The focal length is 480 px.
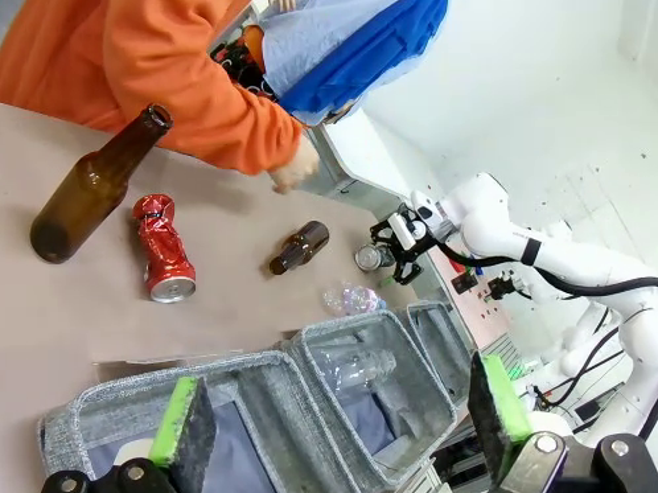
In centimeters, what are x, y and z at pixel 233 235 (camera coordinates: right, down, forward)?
(-14.3, -1.6, 70.7)

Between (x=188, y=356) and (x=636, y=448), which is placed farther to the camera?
(x=188, y=356)

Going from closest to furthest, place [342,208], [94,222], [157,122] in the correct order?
1. [157,122]
2. [94,222]
3. [342,208]

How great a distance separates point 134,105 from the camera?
0.508 m

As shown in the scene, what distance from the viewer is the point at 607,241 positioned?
10.382 feet

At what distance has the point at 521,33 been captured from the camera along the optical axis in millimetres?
2546

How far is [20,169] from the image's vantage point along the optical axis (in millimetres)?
433

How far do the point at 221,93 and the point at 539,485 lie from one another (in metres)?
0.546

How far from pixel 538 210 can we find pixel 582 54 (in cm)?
123.7

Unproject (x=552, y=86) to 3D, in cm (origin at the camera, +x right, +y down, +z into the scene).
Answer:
(173.3, -123.7, 329.9)

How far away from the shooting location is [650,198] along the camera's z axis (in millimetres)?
2981

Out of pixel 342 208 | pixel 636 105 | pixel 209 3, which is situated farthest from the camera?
pixel 636 105

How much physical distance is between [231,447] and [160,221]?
26.4cm

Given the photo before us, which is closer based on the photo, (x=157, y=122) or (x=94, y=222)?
(x=157, y=122)

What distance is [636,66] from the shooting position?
3001mm

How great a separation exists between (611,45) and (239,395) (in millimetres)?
3656

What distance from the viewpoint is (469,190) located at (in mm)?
949

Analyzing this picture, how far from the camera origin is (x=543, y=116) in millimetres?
3413

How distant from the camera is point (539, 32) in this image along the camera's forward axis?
256.8 cm

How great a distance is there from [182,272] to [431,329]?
739 mm

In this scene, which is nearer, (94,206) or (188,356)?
(94,206)

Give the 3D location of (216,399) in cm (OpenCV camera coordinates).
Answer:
(-12.2, 16.6, 49.1)

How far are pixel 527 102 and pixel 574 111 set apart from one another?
37.7cm
